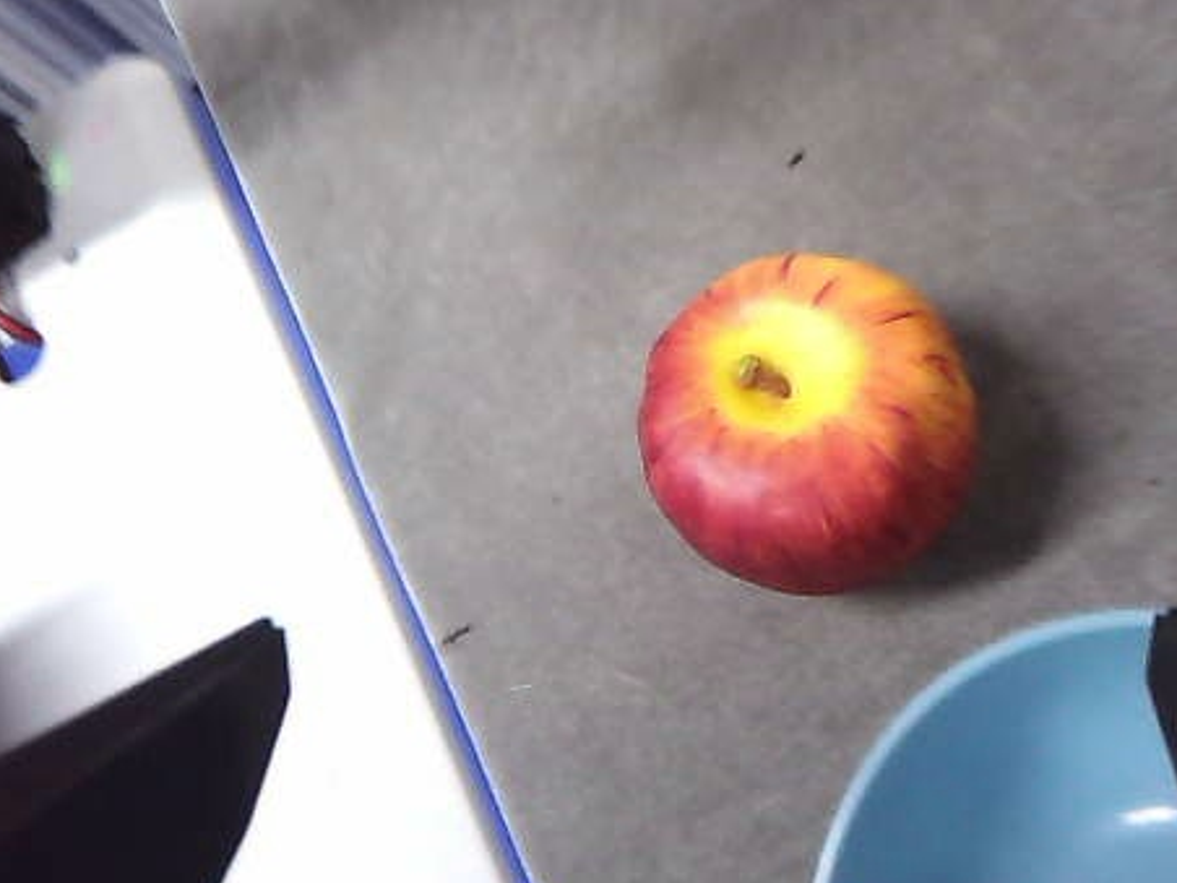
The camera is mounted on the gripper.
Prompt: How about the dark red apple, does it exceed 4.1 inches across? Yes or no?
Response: no

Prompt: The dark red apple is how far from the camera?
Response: 9.2 inches

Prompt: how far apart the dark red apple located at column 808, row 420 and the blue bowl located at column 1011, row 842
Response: 3.7 inches

